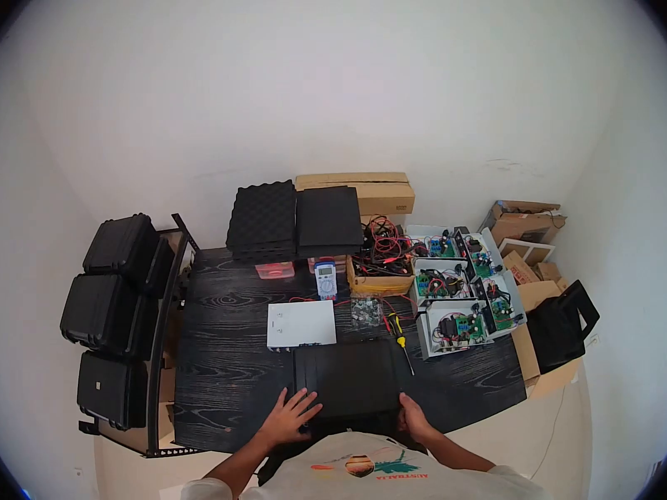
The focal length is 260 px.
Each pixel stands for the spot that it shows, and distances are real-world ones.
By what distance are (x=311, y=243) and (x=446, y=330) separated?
0.485m

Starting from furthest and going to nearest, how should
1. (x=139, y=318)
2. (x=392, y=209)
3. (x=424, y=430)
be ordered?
1. (x=392, y=209)
2. (x=139, y=318)
3. (x=424, y=430)

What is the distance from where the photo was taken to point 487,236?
34.43 inches

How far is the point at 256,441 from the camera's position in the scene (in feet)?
1.457

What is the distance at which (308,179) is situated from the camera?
3.938 feet

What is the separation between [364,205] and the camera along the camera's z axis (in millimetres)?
1141

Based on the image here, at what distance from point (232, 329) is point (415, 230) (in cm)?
73.7

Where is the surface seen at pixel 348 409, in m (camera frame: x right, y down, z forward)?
(0.039, 0.402, 0.552)

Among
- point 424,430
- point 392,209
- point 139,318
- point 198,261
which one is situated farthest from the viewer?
point 392,209

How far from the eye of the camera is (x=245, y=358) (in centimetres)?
72.9

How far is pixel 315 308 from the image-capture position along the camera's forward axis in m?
0.772

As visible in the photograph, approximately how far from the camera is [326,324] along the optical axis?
29.08 inches

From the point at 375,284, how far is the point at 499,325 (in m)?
0.470

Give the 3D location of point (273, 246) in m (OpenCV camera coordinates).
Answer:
(-0.172, -0.010, 0.727)

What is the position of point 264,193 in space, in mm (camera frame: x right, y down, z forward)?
(-225, -186, 802)

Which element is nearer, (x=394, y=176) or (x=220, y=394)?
(x=220, y=394)

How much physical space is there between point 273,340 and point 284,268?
265mm

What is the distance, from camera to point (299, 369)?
600mm

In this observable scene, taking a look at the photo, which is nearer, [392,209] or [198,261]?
[198,261]

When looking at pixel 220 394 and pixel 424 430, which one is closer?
pixel 424 430

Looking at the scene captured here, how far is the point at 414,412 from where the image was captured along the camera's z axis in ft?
1.630

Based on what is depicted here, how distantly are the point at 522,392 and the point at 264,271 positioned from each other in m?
1.062

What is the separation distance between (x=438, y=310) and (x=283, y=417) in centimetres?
54.4
